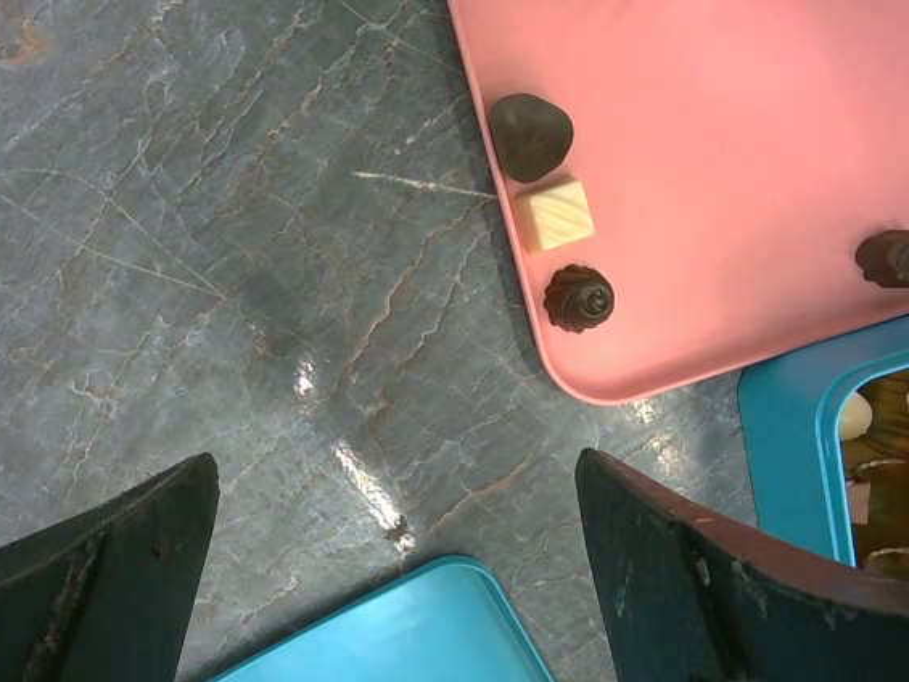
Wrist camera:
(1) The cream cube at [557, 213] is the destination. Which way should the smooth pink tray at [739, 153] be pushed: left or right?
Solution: left
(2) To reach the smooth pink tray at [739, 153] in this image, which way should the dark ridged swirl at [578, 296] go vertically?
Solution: up
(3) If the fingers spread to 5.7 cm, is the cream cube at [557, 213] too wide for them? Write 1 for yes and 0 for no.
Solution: 0
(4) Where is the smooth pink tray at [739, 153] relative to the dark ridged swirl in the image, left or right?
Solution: right
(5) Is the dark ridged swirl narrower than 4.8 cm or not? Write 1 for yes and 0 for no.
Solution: 1
